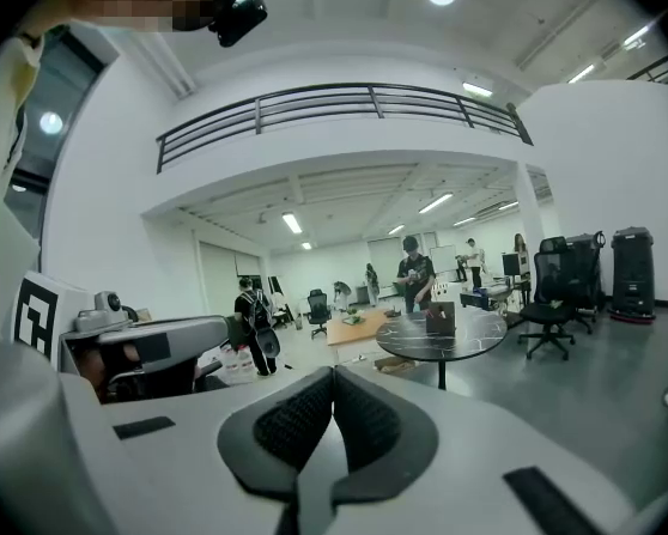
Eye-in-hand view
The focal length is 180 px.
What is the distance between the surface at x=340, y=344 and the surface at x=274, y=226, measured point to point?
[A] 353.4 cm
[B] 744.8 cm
[A]
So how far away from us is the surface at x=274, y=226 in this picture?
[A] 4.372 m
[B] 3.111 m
[A]
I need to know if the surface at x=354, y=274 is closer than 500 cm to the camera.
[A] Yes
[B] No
[B]
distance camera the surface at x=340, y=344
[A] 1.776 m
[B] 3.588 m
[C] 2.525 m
[A]
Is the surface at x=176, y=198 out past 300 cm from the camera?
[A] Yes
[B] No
[B]
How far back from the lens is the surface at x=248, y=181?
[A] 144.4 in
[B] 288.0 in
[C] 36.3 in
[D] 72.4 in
[D]
